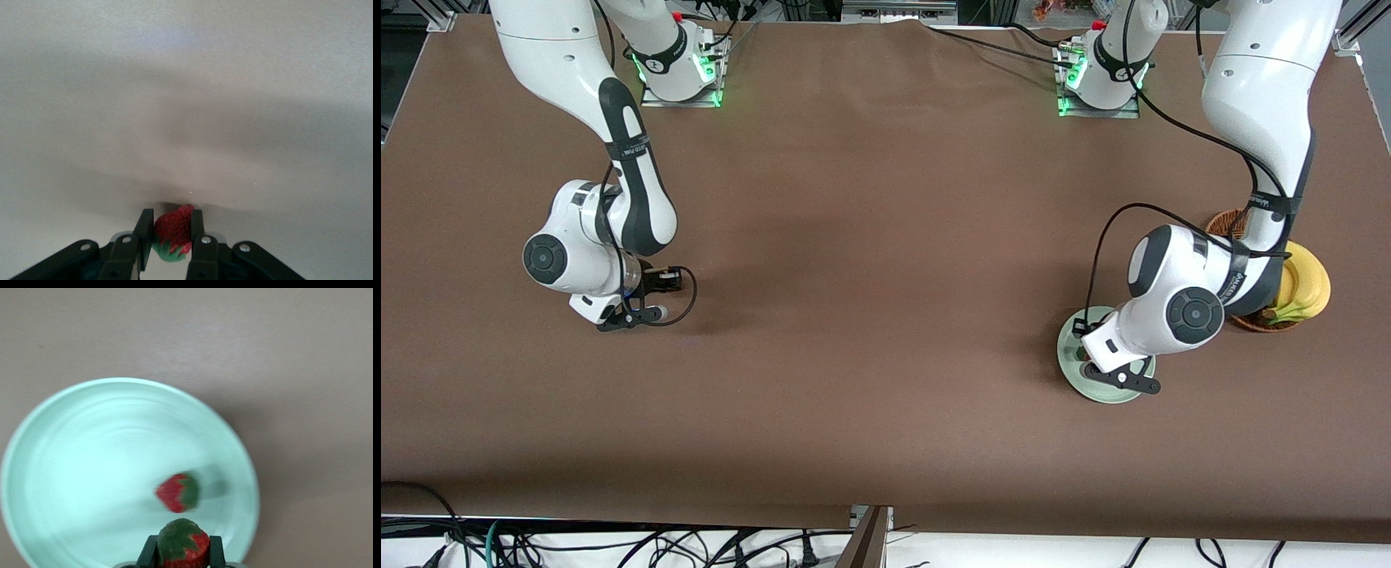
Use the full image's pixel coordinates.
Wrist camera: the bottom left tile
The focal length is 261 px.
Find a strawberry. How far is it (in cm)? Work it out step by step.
Location: (182, 552)
Edges: (158, 551), (208, 551)
Apparent span = 208 - 158 = 50 px
Real span ≈ 2.7 cm
Distance from the camera = focal length · real span / apparent span = 261 · 2.7 / 50 = 14.1 cm
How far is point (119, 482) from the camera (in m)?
0.220
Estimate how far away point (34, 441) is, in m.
0.199
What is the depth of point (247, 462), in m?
0.193
